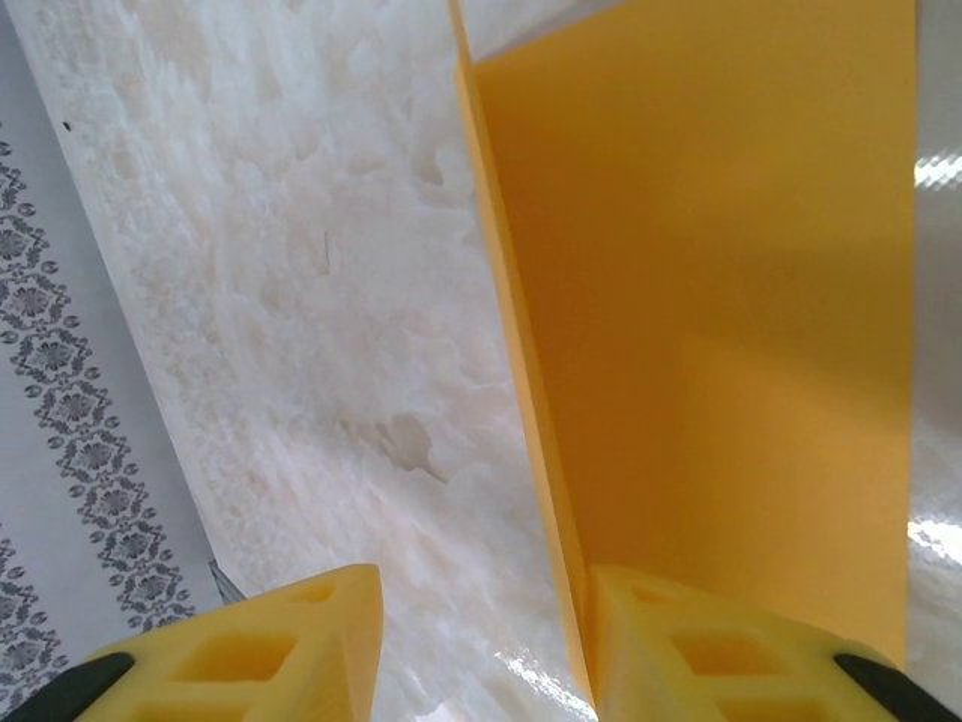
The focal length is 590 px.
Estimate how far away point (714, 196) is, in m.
0.107
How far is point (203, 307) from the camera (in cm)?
37.8
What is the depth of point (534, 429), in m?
0.163
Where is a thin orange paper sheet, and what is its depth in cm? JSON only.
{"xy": [693, 166], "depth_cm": 10.8}
